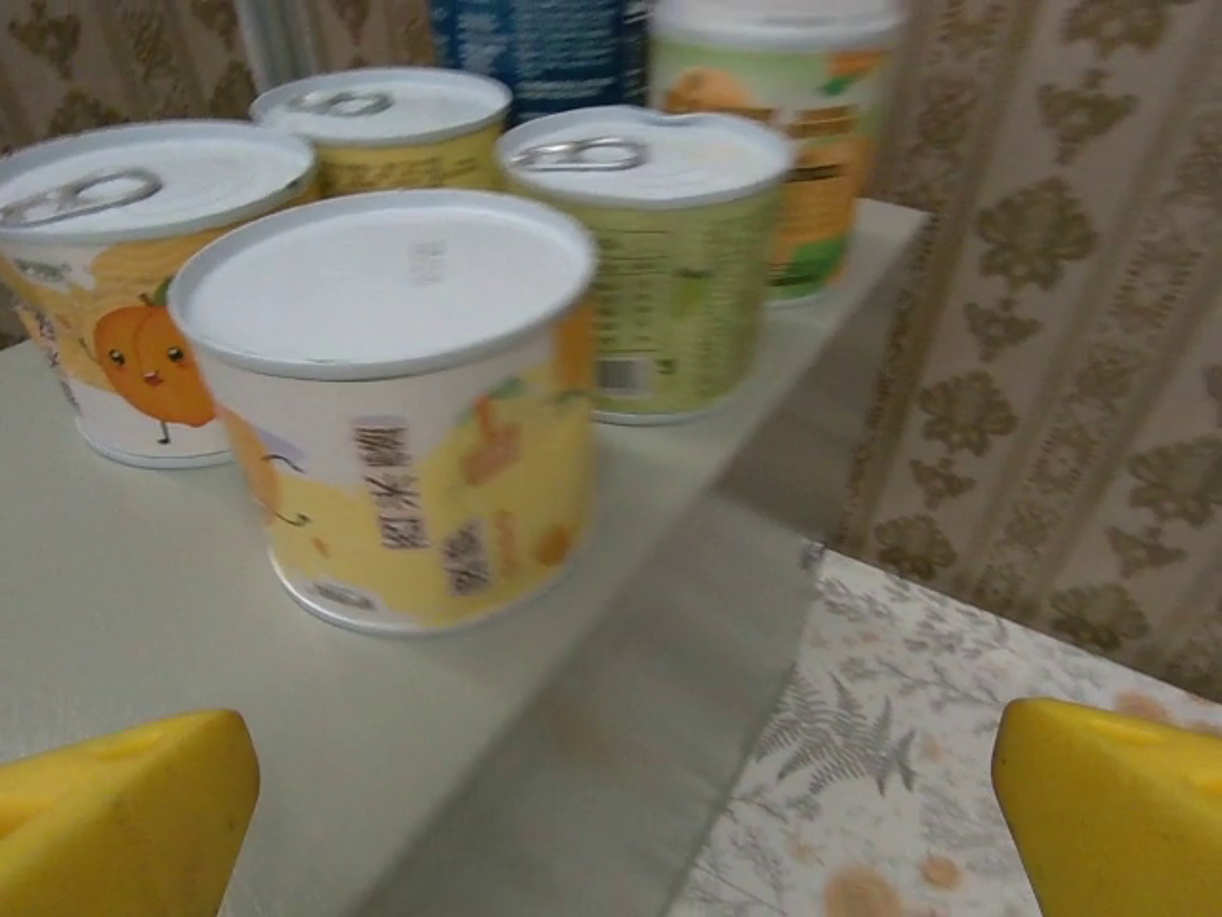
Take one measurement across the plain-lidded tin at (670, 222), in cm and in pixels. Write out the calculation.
Real span ≈ 8.8 cm
Edge pixels: (627, 108), (734, 388)
Span in pixels = √((734 − 627)² + (388 − 108)²) = 300 px
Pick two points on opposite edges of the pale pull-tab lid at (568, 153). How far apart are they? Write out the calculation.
Real span ≈ 3.3 cm
Edge pixels: (516, 153), (646, 153)
Span in pixels = 646 − 516 = 130 px
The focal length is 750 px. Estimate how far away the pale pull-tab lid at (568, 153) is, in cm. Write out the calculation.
Distance = focal length × real span / span in pixels = 750 × 3.3 / 130 = 19.0 cm
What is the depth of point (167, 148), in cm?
19.5
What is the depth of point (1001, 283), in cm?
48.1
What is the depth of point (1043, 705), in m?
0.085
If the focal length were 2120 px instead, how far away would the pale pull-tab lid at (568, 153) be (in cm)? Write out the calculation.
Distance = focal length × real span / span in pixels = 2120 × 3.3 / 130 = 53.8 cm
